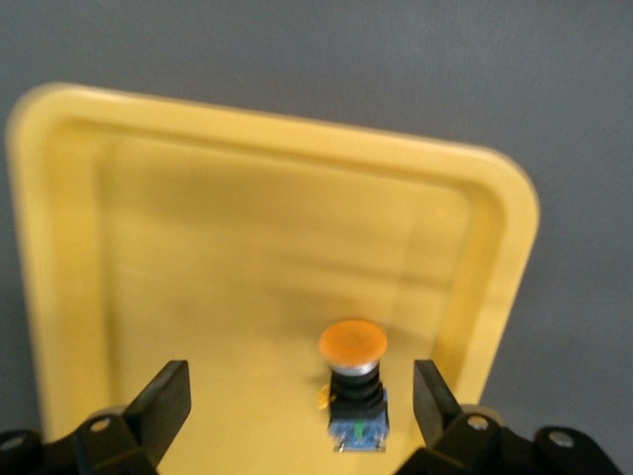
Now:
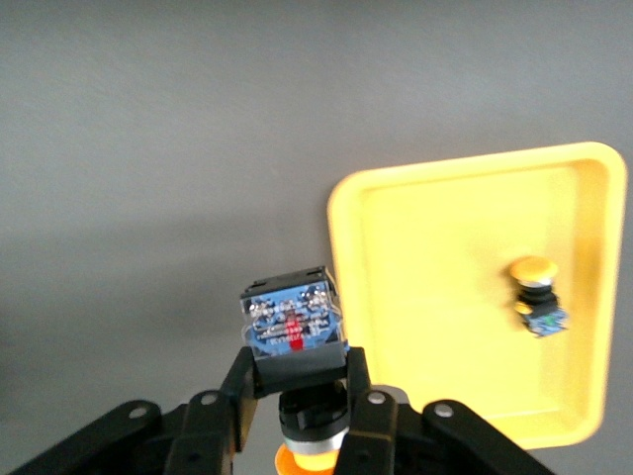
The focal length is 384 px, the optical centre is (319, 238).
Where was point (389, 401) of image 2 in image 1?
on the gripper
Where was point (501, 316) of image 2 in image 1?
[306, 396]
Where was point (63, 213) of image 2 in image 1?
out of view
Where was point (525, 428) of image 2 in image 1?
out of view
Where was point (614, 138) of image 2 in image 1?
[542, 160]
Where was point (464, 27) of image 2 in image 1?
out of view
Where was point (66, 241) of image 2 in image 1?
out of view
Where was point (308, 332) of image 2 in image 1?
out of view
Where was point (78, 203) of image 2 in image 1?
out of view
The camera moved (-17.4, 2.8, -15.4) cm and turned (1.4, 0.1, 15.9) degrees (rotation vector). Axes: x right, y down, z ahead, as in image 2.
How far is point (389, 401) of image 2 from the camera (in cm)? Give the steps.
In image 1: it moves with the camera, so can't triangulate
Depth ≈ 11.5 cm
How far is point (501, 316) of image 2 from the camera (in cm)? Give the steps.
In image 1: (306, 396)
Lens distortion: small
Without the rotation = (306, 396) rotated by (-1.4, -0.1, -15.9) degrees = (351, 405)
Parallax in x = 351 − 501 = -150 px
Pixels from centre = 351 − 319 = 32 px
Depth = (focal length × move right − pixels from centre × move ahead) ÷ parallax = (384 × (-17.4) − 32 × (-15.4)) ÷ (-150) = (-6681.6 − (-492.8)) ÷ (-150) = -6188.8 ÷ (-150) = 41.3 cm
